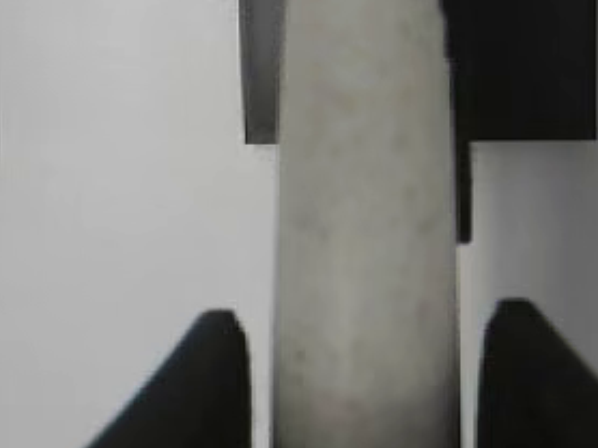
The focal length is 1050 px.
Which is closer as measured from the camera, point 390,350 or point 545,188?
point 390,350

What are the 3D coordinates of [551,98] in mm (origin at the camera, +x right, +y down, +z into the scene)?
(55, -27, 226)

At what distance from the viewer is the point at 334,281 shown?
9.6 cm

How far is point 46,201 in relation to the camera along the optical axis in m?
0.250

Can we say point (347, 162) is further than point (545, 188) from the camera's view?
No

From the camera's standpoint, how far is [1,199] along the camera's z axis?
0.826 feet

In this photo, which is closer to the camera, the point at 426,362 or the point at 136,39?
the point at 426,362

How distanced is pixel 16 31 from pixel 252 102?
5.7cm

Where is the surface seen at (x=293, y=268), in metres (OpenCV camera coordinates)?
(0.000, 0.004, 0.099)

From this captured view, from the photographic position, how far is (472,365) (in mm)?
242

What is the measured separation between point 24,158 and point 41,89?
0.65 inches

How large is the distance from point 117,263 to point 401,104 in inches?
6.45

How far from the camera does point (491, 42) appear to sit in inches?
8.82

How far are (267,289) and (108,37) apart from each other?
0.068m

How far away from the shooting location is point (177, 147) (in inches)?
9.58

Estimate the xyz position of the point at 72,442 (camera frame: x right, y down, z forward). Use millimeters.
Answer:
(-54, 52, 261)

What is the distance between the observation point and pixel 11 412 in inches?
10.31

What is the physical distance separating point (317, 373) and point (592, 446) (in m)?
0.025

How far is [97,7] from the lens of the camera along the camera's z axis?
9.44 inches

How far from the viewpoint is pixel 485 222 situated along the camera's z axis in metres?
0.237

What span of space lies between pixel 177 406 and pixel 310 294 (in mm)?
17
